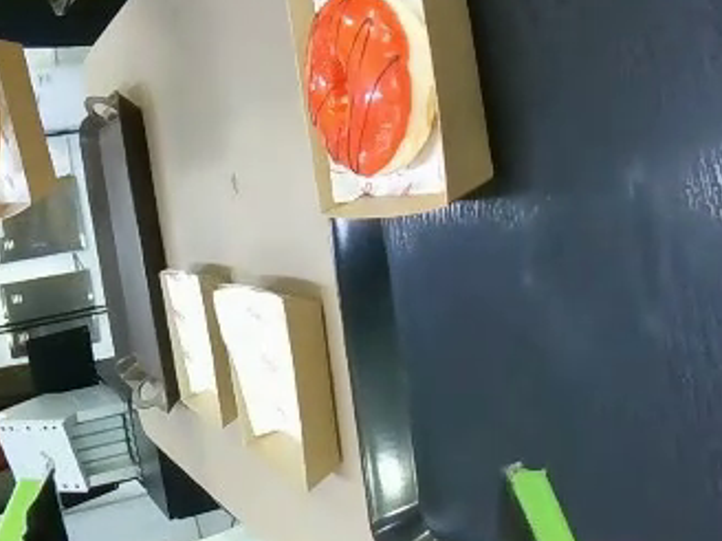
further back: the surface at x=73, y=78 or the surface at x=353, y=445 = surface at x=73, y=78
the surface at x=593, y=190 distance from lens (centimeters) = 31
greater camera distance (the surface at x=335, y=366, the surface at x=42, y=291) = surface at x=42, y=291
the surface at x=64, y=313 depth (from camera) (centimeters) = 418
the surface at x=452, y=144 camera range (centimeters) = 34
